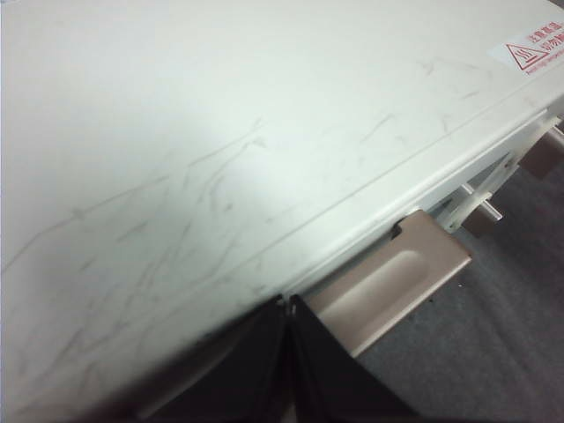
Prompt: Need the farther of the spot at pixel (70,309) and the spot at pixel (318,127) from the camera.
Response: spot at pixel (318,127)

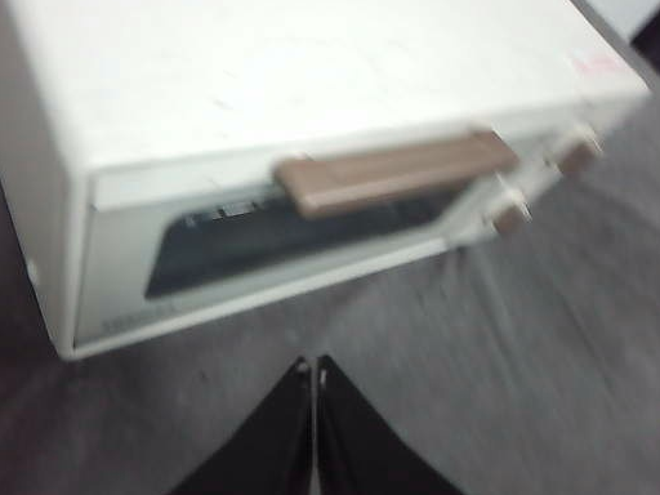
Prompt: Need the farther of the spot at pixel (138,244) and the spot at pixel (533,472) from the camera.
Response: spot at pixel (533,472)

